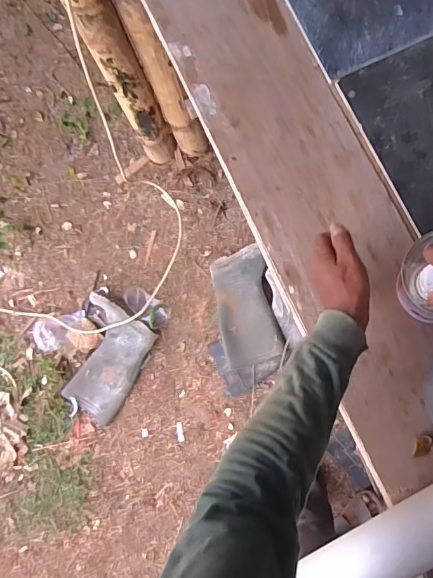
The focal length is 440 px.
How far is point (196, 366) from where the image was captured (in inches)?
57.34

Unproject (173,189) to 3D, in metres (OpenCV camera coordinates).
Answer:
(-0.136, -0.335, 1.596)

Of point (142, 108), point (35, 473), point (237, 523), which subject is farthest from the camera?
point (35, 473)

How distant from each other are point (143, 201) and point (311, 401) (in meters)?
1.33

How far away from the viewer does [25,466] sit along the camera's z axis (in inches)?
59.89

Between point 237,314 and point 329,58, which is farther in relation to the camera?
point 237,314

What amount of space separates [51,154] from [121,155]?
0.26 metres

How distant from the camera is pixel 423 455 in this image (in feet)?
1.69

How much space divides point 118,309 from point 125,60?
2.337ft

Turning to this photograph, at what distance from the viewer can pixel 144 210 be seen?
1.63 metres

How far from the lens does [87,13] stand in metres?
1.02

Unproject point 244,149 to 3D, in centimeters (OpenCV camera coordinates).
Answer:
(4.8, -20.3, 67.2)

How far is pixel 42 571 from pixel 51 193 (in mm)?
1267

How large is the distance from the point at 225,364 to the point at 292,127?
896 mm

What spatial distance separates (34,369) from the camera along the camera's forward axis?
64.14 inches

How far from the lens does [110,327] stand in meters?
1.54

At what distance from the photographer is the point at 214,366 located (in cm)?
144.3

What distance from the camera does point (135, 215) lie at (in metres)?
1.64

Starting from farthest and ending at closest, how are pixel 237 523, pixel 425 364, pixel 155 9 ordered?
pixel 155 9, pixel 425 364, pixel 237 523

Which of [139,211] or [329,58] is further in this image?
[139,211]

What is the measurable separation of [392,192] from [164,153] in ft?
3.65

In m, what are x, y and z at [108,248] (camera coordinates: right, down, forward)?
(-0.366, -0.132, 1.644)

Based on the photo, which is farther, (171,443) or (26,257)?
(26,257)
